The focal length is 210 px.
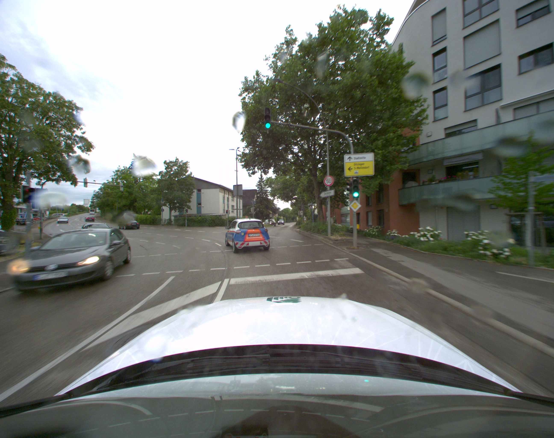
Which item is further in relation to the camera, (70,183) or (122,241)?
(70,183)

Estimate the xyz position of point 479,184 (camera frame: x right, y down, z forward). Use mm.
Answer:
(11798, -1934, 12340)

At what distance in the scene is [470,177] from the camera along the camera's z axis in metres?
12.9

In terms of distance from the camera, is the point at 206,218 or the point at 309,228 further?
the point at 206,218

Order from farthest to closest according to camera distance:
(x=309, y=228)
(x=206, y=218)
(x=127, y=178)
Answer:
(x=127, y=178)
(x=206, y=218)
(x=309, y=228)

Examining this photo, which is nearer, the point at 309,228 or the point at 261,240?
the point at 261,240

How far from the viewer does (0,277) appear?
6.31 metres

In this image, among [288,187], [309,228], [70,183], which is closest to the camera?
[309,228]

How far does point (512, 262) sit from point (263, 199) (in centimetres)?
6110

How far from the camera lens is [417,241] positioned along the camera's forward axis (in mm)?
9544

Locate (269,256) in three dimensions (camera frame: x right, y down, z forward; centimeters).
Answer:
(-48, 161, 872)

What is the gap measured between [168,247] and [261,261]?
25.6 ft

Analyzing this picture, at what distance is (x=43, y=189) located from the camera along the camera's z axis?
18.2 m

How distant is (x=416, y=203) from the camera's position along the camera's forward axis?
1630 cm

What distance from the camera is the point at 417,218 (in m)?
16.5

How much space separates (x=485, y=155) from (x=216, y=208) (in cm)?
3990

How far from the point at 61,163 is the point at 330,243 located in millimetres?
26990

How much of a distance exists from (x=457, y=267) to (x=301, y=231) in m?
13.6

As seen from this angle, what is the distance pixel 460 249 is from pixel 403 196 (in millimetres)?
9508

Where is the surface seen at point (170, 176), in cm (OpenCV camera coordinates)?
(-1973, -737, 3715)

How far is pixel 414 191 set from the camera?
15211 millimetres

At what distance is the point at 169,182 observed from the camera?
1417 inches

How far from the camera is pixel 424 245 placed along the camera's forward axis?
8.45m
